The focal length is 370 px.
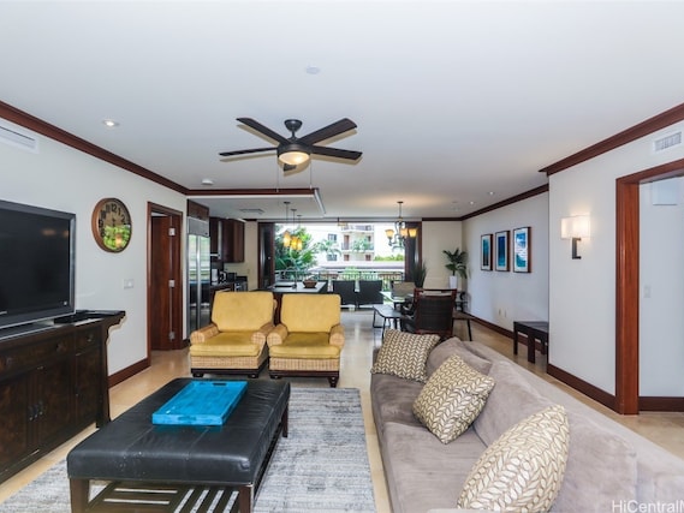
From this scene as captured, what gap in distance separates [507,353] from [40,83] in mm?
6178

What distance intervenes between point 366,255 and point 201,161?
1182 cm

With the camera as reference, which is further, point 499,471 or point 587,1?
point 587,1

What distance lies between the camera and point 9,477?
2142 mm

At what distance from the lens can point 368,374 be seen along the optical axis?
4519mm

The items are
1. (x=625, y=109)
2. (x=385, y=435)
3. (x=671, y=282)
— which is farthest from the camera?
(x=671, y=282)

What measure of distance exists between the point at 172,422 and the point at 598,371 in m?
3.92

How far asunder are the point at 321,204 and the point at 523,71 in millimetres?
5091

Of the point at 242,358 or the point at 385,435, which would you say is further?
the point at 242,358

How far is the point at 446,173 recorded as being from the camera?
4947 millimetres

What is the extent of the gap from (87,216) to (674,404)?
19.4 feet

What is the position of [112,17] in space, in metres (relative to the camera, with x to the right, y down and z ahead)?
(-1.07, -1.12, 1.68)

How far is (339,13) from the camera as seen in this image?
66.5 inches

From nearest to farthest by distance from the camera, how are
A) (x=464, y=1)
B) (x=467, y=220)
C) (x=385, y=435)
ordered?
(x=464, y=1), (x=385, y=435), (x=467, y=220)

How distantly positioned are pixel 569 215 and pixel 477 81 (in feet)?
8.60

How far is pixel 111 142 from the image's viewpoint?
3497 mm

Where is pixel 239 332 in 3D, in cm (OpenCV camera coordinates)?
(-128, 94, 454)

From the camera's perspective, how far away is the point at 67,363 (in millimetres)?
2601

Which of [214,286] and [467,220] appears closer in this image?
[214,286]

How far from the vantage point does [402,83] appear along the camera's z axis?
93.8 inches

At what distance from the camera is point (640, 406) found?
358cm

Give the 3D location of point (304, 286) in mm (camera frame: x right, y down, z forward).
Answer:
(-704, 560, 6834)

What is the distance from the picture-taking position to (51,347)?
2437 mm
